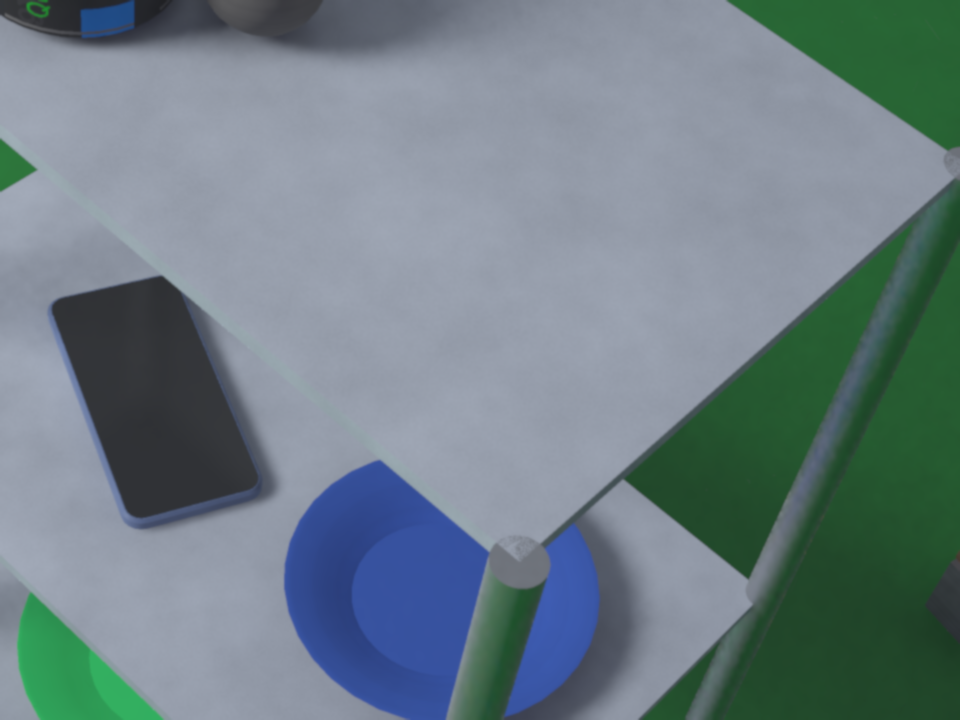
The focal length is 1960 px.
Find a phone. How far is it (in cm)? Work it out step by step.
Pixel: (153, 402)
Endpoints: (87, 424), (219, 375)
Size in the image = √((219 − 87)² + (424 − 375)²) = 141 px
Actual size ≈ 7.1 cm
Depth = focal length × actual size ÷ size in the image = 1960 × 7.1 ÷ 141 = 98.7 cm
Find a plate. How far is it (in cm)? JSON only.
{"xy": [417, 597], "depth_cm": 92.5}
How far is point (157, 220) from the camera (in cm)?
65.3
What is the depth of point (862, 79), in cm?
167.1
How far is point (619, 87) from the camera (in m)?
0.724
